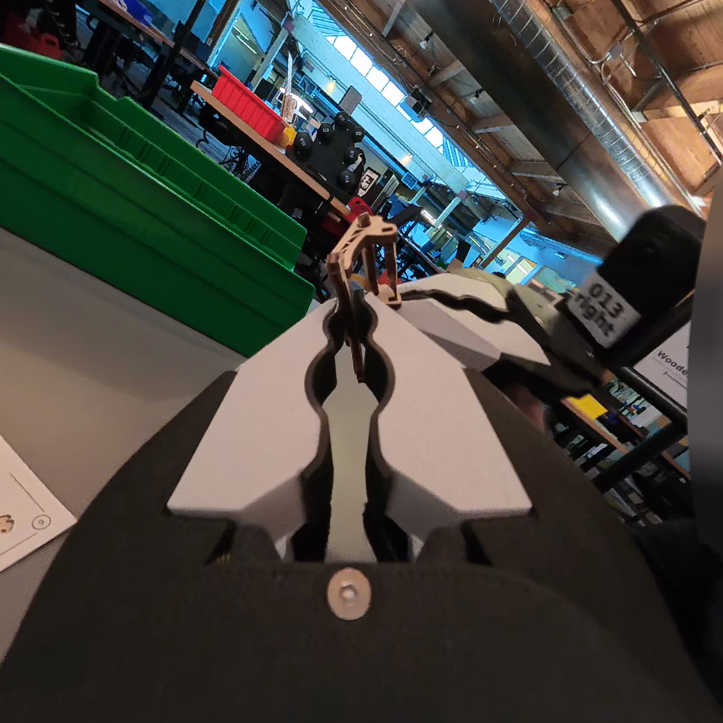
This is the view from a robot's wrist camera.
[request] What distance is the wooden model located at <364, 252> from the camera at? Use feet. Digits only.
[reply] 0.4
[request] distance the wooden model located at <364, 252> and the surface at <459, 10>
Use feet. Digits only.
[reply] 14.7
[request] What depth does the camera see the surface at <650, 64> at? Use feet. Digits only.
[reply] 10.7
[request] What's the distance to the surface at <679, 103> from the camera position? Use feet. Digits only.
[reply] 10.0
